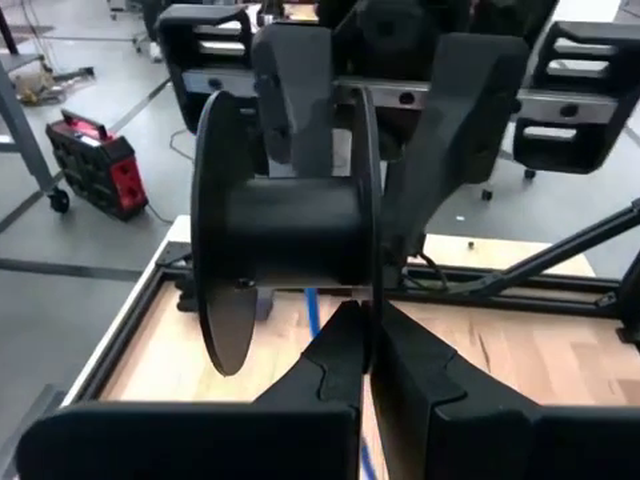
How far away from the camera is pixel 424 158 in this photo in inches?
5.50

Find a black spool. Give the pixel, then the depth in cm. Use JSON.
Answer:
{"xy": [280, 228], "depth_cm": 11.6}

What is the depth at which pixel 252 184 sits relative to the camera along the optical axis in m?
0.12

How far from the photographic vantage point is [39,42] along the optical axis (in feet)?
14.37

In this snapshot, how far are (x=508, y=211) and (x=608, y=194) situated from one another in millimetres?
637

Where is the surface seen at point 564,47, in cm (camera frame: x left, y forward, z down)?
(-8.6, 15.0, -6.8)

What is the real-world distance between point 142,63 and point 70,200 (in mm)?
2581

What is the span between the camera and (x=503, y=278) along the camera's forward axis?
63.5 cm

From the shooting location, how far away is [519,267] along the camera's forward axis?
0.62 meters

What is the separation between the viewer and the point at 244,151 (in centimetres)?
13.0

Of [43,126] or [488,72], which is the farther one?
[43,126]

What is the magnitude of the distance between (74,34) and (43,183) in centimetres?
387.2

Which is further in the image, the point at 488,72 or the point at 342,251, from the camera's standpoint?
the point at 488,72

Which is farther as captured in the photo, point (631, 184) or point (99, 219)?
point (631, 184)

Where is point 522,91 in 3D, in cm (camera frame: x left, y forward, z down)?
(-7.9, 16.7, -5.8)

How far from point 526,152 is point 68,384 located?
5.424ft

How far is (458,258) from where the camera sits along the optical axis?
75.2 cm

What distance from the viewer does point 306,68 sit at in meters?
0.15
